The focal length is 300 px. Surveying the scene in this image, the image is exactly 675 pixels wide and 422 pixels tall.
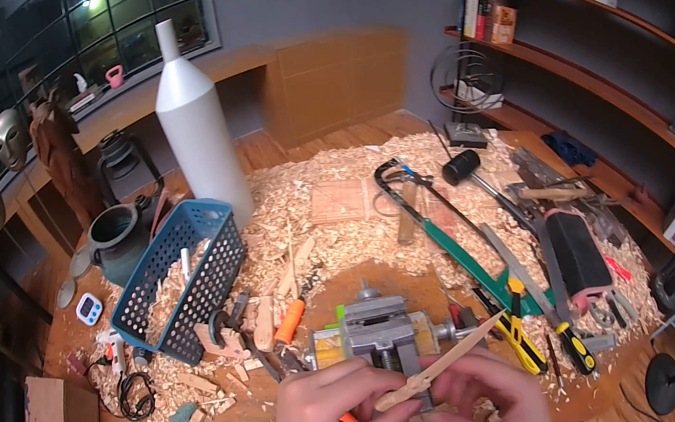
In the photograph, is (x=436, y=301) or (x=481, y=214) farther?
(x=481, y=214)

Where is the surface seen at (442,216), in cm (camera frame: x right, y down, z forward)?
(20.6, 1.0, 55.3)

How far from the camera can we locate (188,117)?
0.42m

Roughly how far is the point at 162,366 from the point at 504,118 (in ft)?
5.37

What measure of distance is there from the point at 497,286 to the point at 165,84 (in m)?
0.65

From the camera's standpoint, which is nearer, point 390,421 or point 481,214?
point 390,421

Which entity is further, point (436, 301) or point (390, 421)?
point (436, 301)

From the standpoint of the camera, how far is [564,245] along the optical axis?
439mm

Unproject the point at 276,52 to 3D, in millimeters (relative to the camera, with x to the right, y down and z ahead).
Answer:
(-428, -1050, 1732)

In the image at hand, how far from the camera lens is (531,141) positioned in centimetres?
80.2

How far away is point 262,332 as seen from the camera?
43.2 cm

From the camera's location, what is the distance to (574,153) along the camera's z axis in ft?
3.26

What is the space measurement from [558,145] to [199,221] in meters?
1.42

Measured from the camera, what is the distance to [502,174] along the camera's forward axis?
2.127 feet

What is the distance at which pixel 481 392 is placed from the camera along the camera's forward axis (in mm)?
193

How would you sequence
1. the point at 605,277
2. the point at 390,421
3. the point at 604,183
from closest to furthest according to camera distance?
the point at 390,421, the point at 605,277, the point at 604,183

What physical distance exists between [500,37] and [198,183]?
1.47 metres

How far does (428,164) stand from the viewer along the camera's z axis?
2.320ft

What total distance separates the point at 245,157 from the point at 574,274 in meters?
2.18

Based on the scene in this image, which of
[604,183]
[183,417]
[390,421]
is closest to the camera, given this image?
[390,421]

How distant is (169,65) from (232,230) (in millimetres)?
308

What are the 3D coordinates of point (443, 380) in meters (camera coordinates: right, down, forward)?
(0.078, 0.128, 0.185)

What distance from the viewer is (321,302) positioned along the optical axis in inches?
19.14
